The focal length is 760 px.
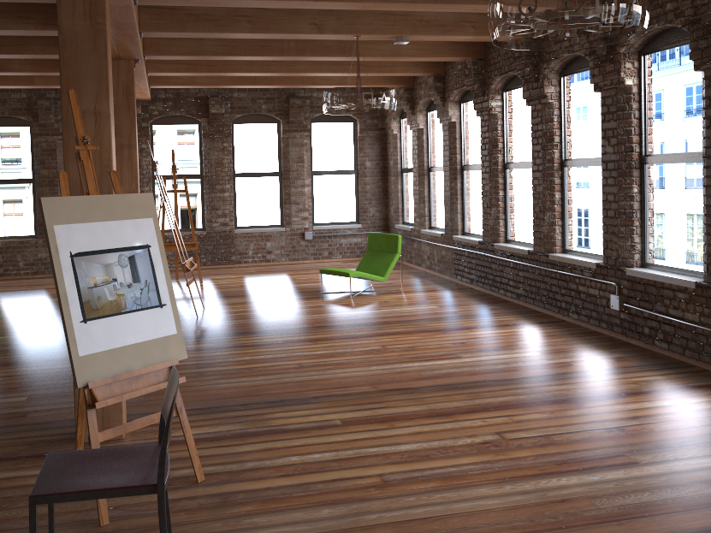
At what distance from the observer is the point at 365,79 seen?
40.8ft

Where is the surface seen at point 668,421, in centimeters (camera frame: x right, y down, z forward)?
(200, 98, 498)

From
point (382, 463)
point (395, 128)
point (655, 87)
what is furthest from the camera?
point (395, 128)

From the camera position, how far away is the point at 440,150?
12.3 m

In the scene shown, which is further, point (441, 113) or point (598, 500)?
point (441, 113)

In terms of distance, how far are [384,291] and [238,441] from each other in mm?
6043

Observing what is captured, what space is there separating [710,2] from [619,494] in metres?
3.77

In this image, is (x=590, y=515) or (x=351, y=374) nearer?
(x=590, y=515)

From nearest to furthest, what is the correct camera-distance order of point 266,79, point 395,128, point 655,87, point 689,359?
point 689,359, point 655,87, point 266,79, point 395,128

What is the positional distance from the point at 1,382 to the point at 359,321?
375 centimetres

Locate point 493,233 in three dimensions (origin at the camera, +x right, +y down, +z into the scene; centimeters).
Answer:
(183, -44, 1008)

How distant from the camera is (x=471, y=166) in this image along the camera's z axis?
11.0 metres

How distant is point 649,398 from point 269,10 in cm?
512

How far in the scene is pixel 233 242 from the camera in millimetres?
14083

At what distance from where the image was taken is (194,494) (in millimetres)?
4022

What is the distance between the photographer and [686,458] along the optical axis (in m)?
4.35

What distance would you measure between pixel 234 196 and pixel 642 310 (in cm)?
886

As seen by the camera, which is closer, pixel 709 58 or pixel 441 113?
pixel 709 58

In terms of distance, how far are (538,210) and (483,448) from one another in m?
4.73

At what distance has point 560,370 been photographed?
6.26 meters

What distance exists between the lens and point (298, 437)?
15.9ft

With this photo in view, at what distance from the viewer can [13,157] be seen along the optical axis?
43.2 ft

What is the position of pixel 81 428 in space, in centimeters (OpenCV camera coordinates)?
(-152, 90, 427)
